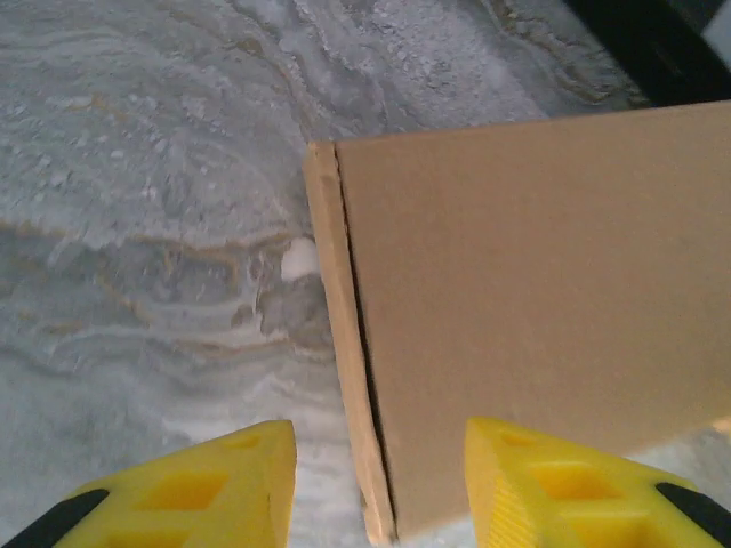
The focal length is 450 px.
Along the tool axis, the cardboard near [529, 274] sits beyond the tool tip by 8.2 cm.
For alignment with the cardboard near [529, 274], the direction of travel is right.
